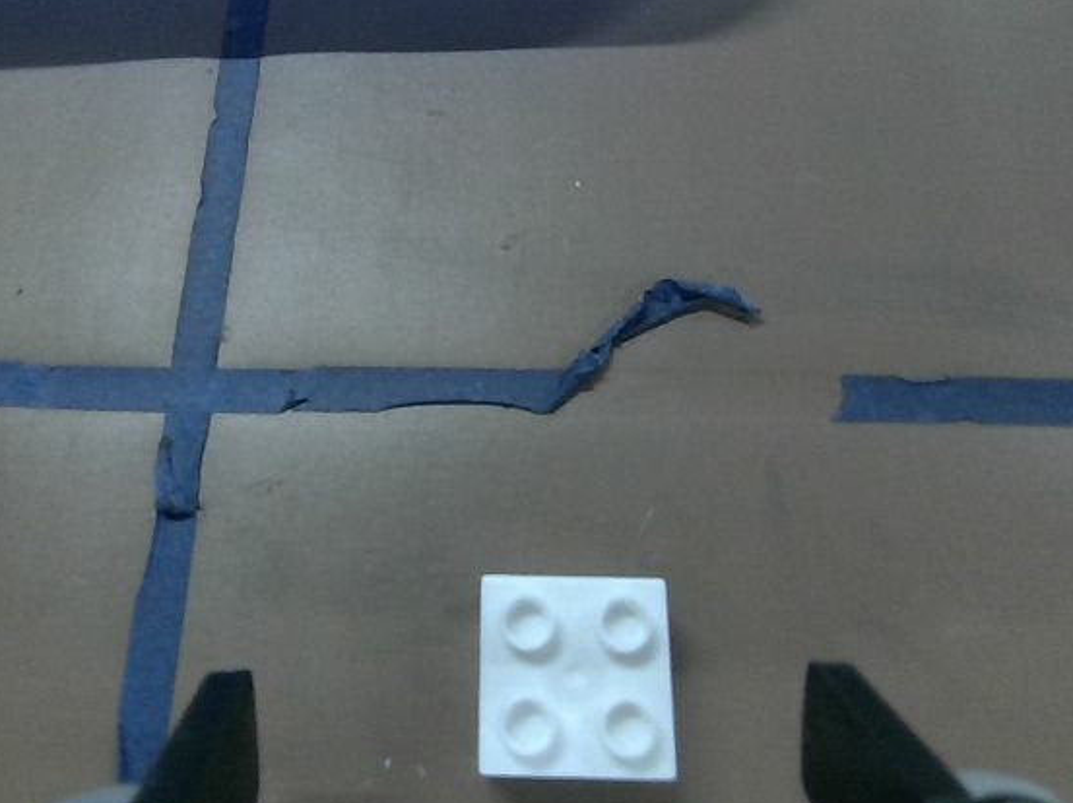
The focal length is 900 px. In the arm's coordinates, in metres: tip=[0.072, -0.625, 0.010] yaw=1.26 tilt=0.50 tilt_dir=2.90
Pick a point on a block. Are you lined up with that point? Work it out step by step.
Block: at (579, 675)
Where the gripper would land: (526, 695)
Gap right in the picture ≈ 0.009 m
Gap up in the picture ≈ 0.003 m
Picture right, in the arm's axes = (cos(yaw), sin(yaw)) = (cos(1.26), sin(1.26)) = (0.306, 0.952)
Picture up, in the arm's axes = (-sin(yaw), cos(yaw)) = (-0.952, 0.306)
Move = gap right × picture right + gap up × picture up = 0.009 × (0.306, 0.952) + 0.003 × (-0.952, 0.306) = (0.000, 0.009) m
Goal = tip + move = (0.072, -0.625) + (0.000, 0.009) = (0.072, -0.616) m
Distance to move = √(0.000² + 0.009²) = 0.009 m
Lined up (within 0.02 m)? 0.009 < 0.02, so yes
